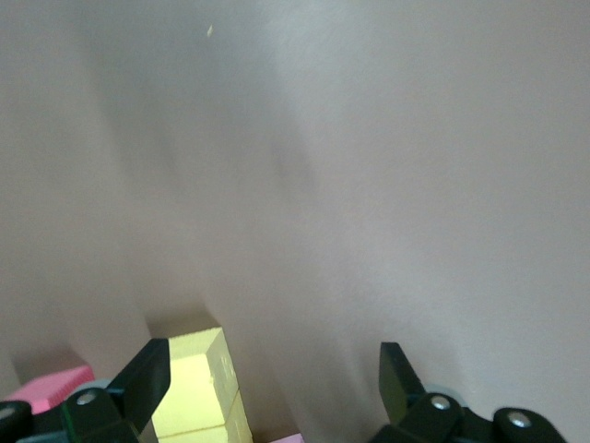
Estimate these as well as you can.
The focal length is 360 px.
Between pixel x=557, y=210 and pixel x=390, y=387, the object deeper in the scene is pixel x=557, y=210.
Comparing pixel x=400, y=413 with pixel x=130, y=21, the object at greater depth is pixel x=130, y=21.
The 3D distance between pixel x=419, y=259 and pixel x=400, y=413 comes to 0.229 m.
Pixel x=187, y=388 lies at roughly 0.286 m from the camera.
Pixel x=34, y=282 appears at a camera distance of 0.343 m.
